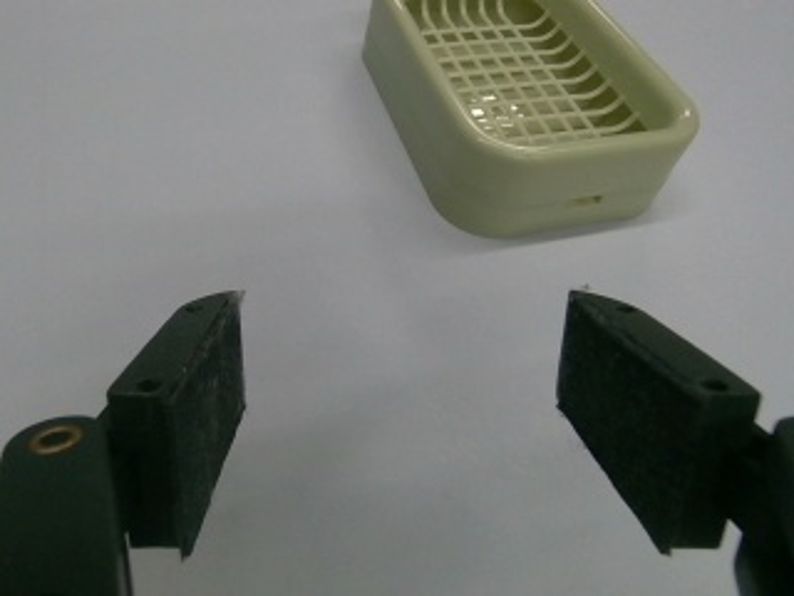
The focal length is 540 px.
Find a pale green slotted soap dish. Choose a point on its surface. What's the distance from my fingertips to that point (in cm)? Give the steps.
Where the fingertips would meet: at (391, 334), depth: about 11.4 cm
Pale green slotted soap dish: at (547, 122), depth: about 19.0 cm
Ahead = object depth - fingertip depth = 19.0 - 11.4 = 7.6 cm
Right of the fingertips: about 6.2 cm
Down from the fingertips: about -7.0 cm
Straight-line distance = sqrt(ahead^2 + right^2 + down^2) = sqrt(7.6^2 + 6.2^2 + (-7.0)^2) = 12.0 cm
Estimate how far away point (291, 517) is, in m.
0.12
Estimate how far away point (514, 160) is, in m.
0.15
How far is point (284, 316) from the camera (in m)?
0.15
